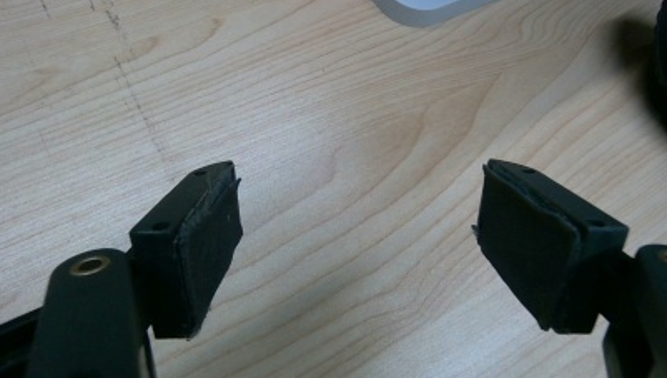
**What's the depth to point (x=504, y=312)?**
approx. 5.9 inches

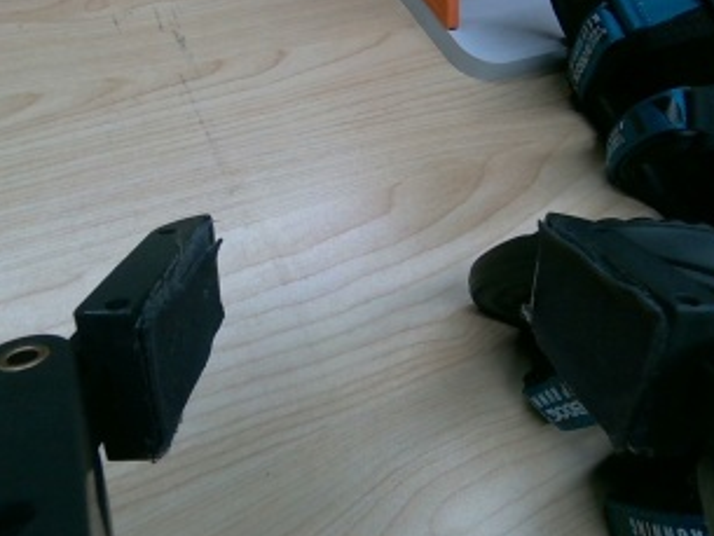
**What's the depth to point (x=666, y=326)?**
approx. 2.8 inches

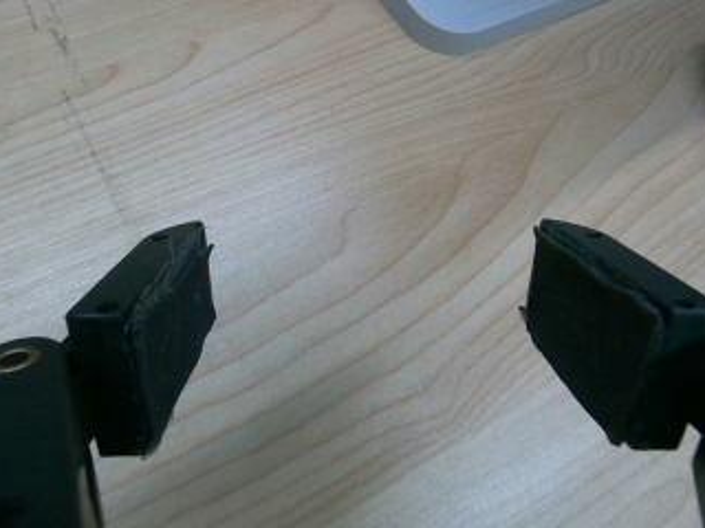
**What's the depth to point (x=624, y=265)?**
approx. 3.3 inches

